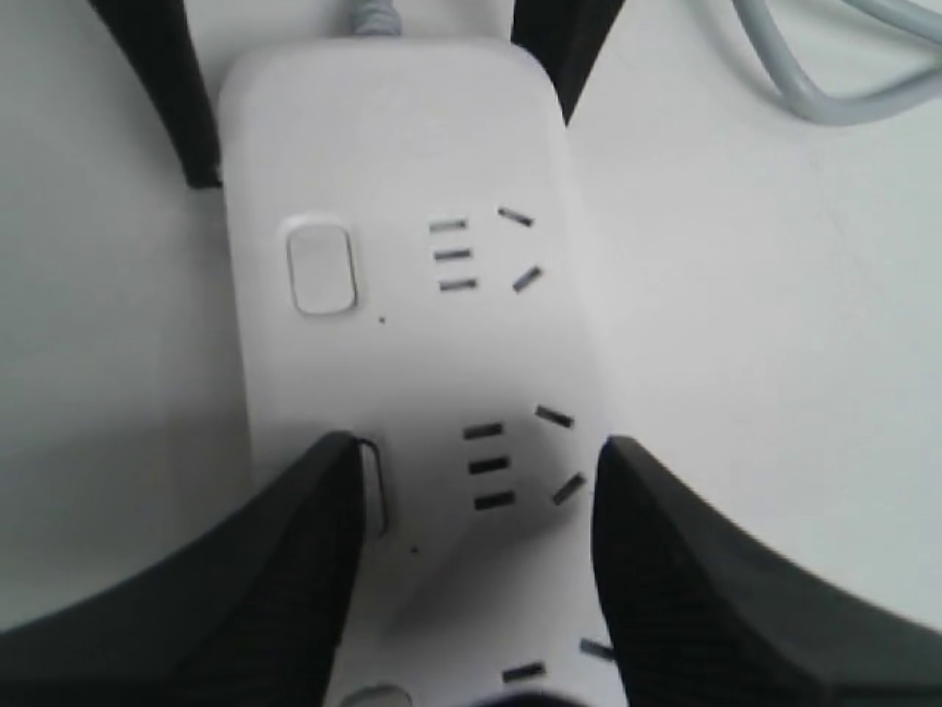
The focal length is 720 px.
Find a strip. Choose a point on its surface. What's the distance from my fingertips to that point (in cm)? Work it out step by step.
Where the fingertips would meet: at (479, 525), depth ~ 12.0 cm
Strip: at (399, 148), depth ~ 14.0 cm
Forward = object depth - fingertip depth = 14.0 - 12.0 = 2.0 cm
Right of the fingertips ~ -1.5 cm
Down from the fingertips ~ -6.7 cm
Total distance = sqrt(forward**2 + right**2 + down**2) = sqrt(2.0**2 + (-1.5)**2 + (-6.7)**2) = 7.2 cm
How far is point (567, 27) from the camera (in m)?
0.15
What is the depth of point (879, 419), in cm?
18.2
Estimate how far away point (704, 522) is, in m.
0.09
